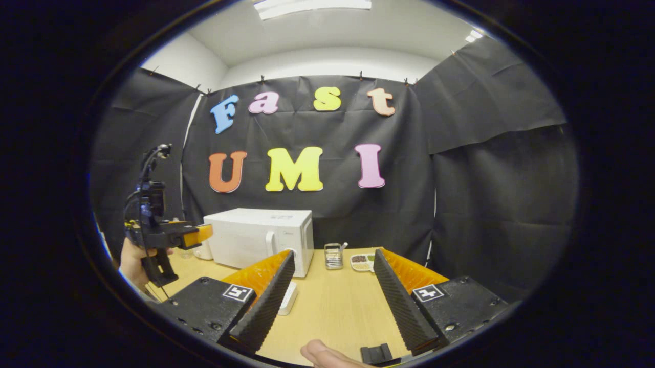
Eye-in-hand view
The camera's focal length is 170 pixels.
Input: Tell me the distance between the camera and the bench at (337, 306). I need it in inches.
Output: 14.0
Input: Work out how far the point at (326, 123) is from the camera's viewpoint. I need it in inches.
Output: 40.8
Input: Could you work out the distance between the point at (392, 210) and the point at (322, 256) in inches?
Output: 21.0
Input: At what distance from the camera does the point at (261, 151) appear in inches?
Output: 39.4
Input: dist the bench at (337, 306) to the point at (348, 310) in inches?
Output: 1.4
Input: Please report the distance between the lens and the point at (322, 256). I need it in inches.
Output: 29.8
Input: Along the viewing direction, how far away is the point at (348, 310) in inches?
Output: 13.2
